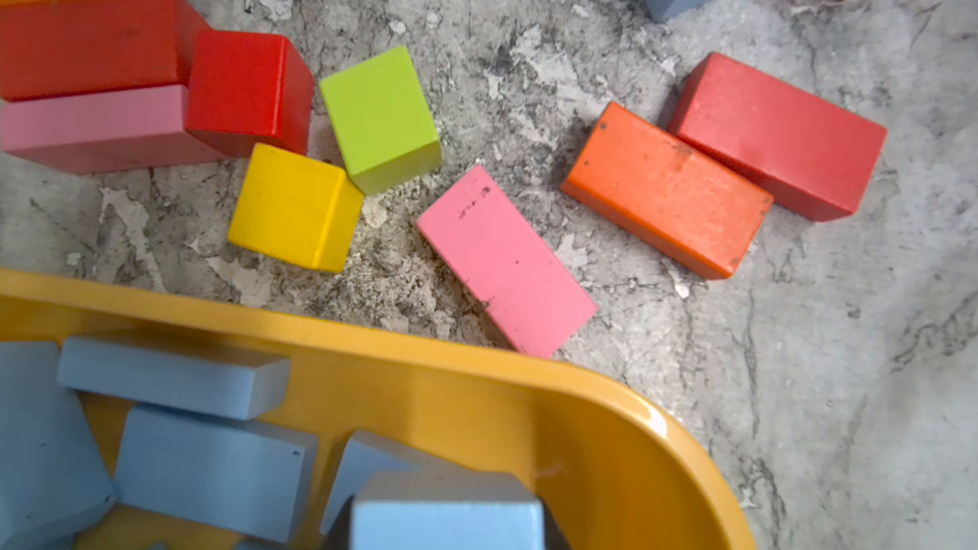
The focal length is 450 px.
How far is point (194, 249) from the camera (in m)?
0.163
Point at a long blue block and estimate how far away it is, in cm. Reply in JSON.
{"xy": [225, 474], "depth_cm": 14.1}
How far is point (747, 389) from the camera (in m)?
0.154
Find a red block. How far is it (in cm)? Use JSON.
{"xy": [805, 147], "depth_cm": 14.3}
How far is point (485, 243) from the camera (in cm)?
14.5
